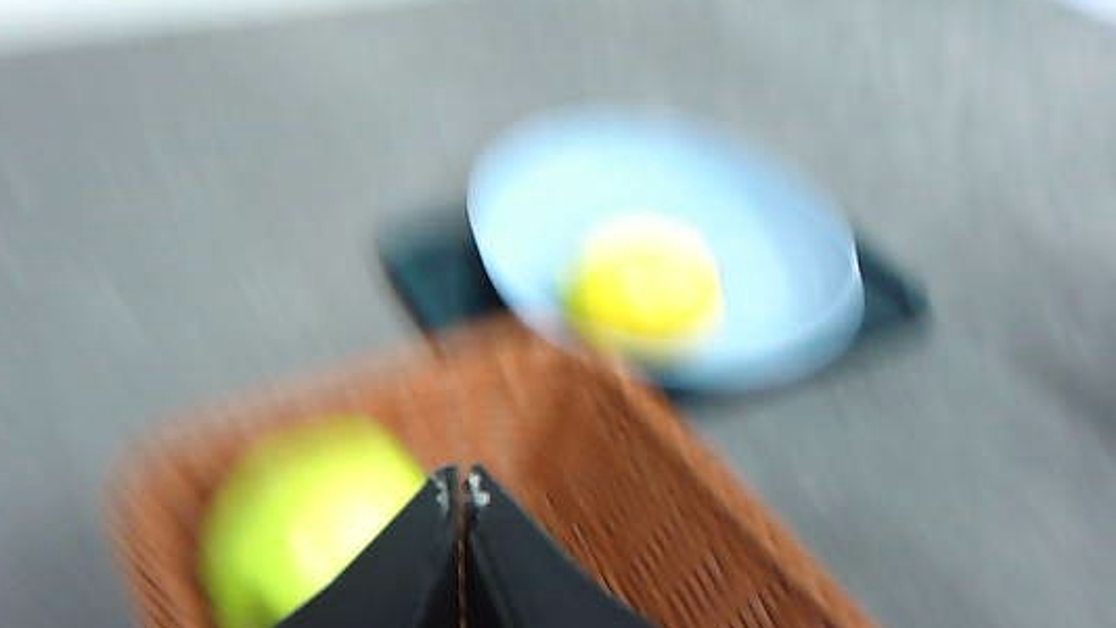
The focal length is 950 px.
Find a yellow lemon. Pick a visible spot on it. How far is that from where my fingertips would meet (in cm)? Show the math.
Where the fingertips would meet: pixel (461, 498), depth ≈ 13.3 cm
Yellow lemon: pixel (645, 281), depth ≈ 43.6 cm
Forward = object depth - fingertip depth = 43.6 - 13.3 = 30.3 cm
Right of the fingertips ≈ 8.5 cm
Down from the fingertips ≈ -3.9 cm
Straight-line distance = √(forward² + right² + down²) = √(30.3² + 8.5² + (-3.9)²) = 31.7 cm
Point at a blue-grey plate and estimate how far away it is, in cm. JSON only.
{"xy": [782, 252], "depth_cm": 53.8}
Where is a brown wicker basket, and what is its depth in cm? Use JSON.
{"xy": [614, 474], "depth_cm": 36.2}
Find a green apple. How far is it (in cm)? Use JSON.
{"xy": [302, 518], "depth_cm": 27.7}
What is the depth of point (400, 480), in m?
0.300
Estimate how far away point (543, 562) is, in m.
0.101
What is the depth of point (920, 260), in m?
0.561
